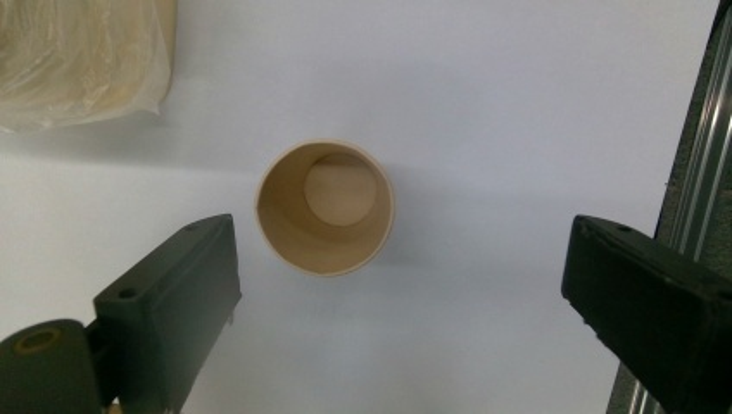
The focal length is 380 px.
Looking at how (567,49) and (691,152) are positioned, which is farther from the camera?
(691,152)

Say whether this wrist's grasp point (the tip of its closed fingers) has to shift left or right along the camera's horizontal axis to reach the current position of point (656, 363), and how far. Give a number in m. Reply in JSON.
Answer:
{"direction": "right", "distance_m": 0.046}

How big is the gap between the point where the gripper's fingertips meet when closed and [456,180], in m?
0.17

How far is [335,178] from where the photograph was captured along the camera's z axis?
0.902ft

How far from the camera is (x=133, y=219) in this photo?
289 mm

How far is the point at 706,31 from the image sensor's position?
0.25 metres

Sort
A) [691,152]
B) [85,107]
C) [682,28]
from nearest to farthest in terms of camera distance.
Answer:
[85,107] < [682,28] < [691,152]

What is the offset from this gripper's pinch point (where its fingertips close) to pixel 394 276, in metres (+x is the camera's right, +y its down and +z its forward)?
(0.014, 0.048, 0.176)

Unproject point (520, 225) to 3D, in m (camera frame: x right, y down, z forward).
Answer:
(0.115, 0.014, 0.278)

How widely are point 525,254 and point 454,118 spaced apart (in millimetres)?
115

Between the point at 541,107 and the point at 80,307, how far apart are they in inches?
15.38

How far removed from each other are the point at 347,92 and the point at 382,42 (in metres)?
0.04

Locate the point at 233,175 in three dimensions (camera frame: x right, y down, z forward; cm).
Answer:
(-9.8, -2.4, 28.1)

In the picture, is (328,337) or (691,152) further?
(691,152)

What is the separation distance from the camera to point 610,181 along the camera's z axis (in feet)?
0.89

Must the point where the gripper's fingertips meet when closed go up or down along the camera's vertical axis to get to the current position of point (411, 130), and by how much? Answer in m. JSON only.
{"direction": "up", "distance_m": 0.062}

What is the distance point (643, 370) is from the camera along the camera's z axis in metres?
0.07

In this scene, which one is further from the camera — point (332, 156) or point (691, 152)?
point (691, 152)

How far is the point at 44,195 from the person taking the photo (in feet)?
0.94

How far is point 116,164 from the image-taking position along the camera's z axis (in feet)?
0.93

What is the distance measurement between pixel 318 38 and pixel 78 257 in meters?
0.25

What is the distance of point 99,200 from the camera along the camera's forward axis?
0.943 ft

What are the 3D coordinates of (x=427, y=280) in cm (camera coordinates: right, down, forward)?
(4.7, 5.7, 28.8)

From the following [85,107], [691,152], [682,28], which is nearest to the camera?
[85,107]

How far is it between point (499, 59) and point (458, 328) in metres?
0.20

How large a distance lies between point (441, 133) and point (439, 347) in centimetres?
16.7

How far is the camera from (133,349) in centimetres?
6.0
